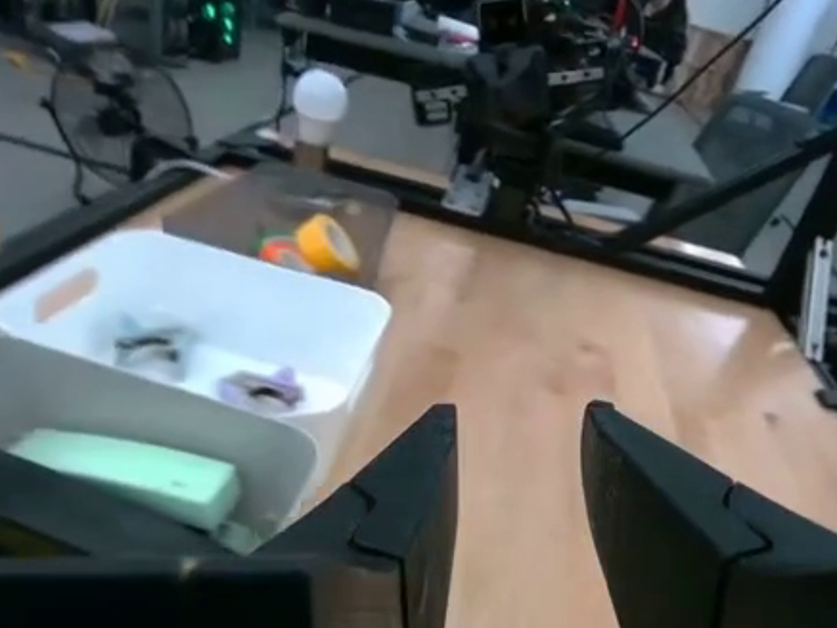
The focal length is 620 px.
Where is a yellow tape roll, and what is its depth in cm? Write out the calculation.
Position in the image: (324, 242)
Edges: (306, 223), (348, 272)
Size in pixels = sqrt((348 - 306)**2 + (272 - 223)**2) = 65 px
Actual size ~ 5.8 cm
Distance from the camera = focal length * actual size / size in pixels = 620 * 5.8 / 65 = 55.3 cm
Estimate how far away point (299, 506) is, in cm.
25.8
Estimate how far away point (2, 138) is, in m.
2.713
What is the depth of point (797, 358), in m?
0.668
